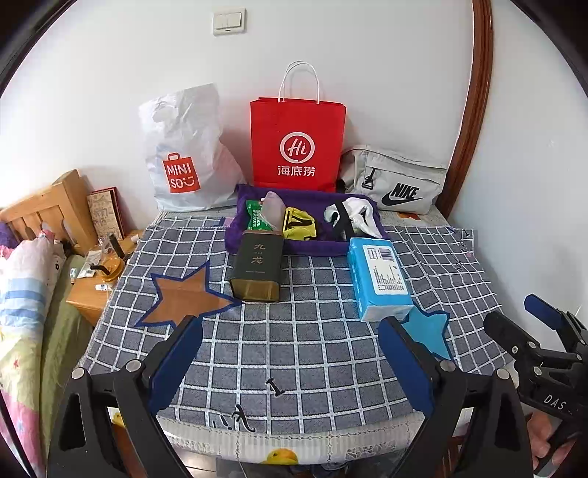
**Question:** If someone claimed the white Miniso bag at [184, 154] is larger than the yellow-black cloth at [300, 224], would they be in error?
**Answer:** no

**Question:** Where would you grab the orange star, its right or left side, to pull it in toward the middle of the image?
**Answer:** right

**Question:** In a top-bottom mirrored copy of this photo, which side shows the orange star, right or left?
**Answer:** left

